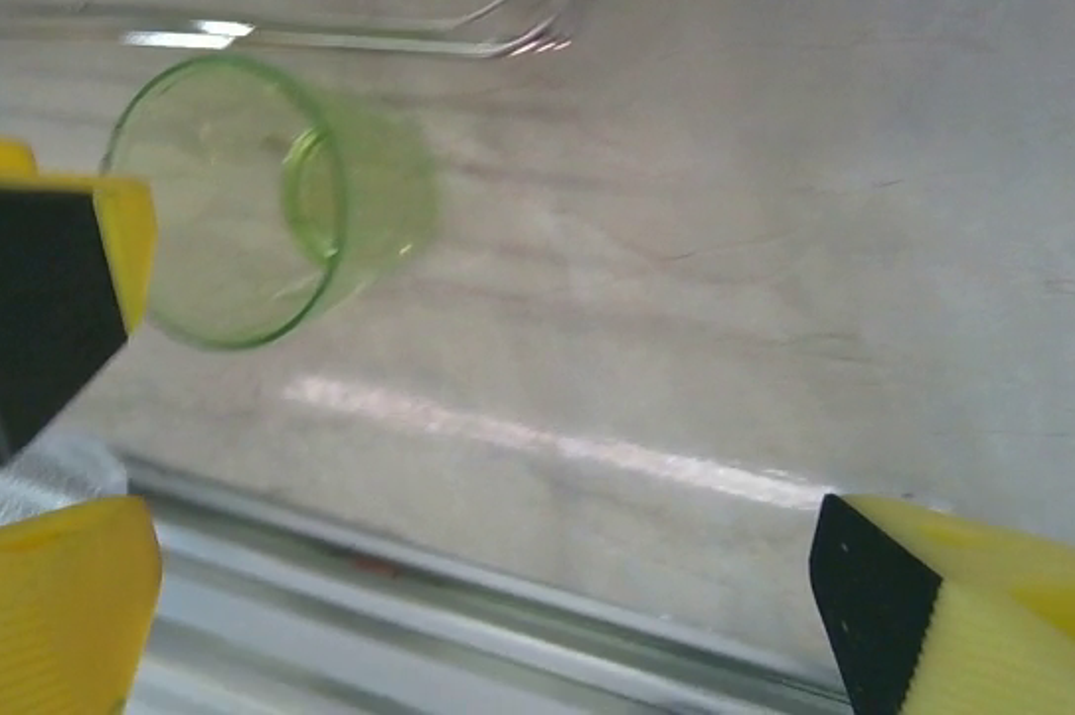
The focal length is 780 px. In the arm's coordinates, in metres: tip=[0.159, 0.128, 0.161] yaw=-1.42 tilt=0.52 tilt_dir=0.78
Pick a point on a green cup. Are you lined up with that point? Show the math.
Green cup: pixel (291, 190)
Spot straight below the gripper: (641, 334)
Offset right in the image ~ -0.122 m
Offset up in the image ~ 0.046 m
Image right, in the arm's axes = (cos(yaw), sin(yaw)) = (cos(-1.42), sin(-1.42)) = (0.150, -0.989)
Image up, in the arm's axes = (-sin(yaw), cos(yaw)) = (0.989, 0.150)
Move = offset right * image right + offset up * image up = -0.122 * (0.150, -0.989) + 0.046 * (0.989, 0.150) = (0.027, 0.128) m
New position = tip + move = (0.159, 0.128) + (0.027, 0.128) = (0.186, 0.256) m
Length of the move = sqrt(0.027**2 + 0.128**2) = 0.131 m
Lined up (within 0.02 m)? 0.131 >= 0.02, so no
